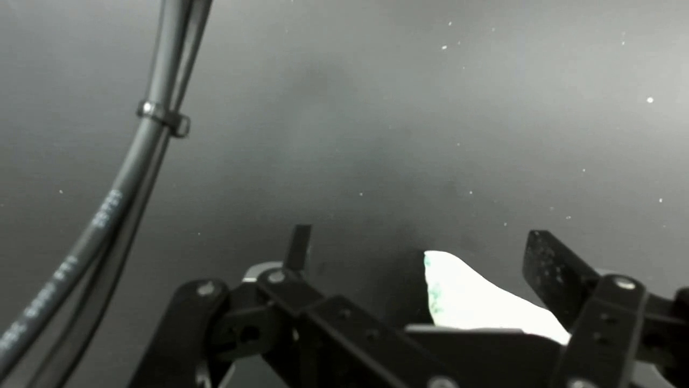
- Which is farther out, the point at (x=68, y=71) or the point at (x=189, y=314)?
= point at (x=68, y=71)
- depth from camera for the point at (x=613, y=210)
(in metres) Number only.
= 0.240
- Along the viewing direction, how far away is the point at (x=470, y=44), in metres? Number only.
= 0.223
- How far off is the point at (x=470, y=44) from the point at (x=613, y=210), in metres? Number only.
= 0.133
- Give me the depth of the point at (x=401, y=36). (in metres) Number only.
= 0.223
- For this image, determine the depth of the point at (x=468, y=111). (in metres) Number only.
= 0.230
- Guess how far the point at (x=398, y=98) is from the lens. (in metres) Number only.
= 0.229
- If you measured straight from the point at (x=468, y=111) to the point at (x=398, y=98) with a ruler, what would you get, in metres? Number only.
= 0.041
